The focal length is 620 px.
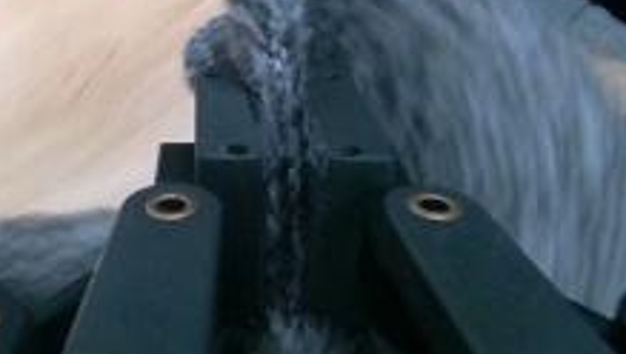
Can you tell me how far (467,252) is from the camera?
7.1 centimetres

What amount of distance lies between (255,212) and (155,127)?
0.21m

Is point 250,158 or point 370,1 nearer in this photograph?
point 250,158

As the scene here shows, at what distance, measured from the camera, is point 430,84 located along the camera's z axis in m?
0.12

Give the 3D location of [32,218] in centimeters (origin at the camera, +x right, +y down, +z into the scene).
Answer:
(-11.5, 1.7, 24.4)

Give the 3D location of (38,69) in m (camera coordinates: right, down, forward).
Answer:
(-0.133, -0.052, 0.284)

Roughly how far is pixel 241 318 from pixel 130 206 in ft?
0.08

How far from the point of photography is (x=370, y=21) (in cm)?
11.8

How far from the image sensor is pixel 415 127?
12.2 centimetres

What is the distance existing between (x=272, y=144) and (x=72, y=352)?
0.05m

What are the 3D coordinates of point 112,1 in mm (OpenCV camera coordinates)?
(-109, -96, 322)

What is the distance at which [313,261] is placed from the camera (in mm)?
90

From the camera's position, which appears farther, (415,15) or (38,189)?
(38,189)

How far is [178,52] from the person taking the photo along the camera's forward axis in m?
0.31

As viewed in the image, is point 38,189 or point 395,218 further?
point 38,189

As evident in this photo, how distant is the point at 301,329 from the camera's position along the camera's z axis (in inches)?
3.65

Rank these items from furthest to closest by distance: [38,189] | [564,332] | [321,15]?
[38,189] → [321,15] → [564,332]

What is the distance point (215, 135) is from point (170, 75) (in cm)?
22.7

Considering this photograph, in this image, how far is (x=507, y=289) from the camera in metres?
0.07

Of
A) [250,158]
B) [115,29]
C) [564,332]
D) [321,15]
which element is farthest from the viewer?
[115,29]

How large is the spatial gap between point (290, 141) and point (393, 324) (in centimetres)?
3.2

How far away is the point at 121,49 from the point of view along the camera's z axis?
304mm

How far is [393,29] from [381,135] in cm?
3.7
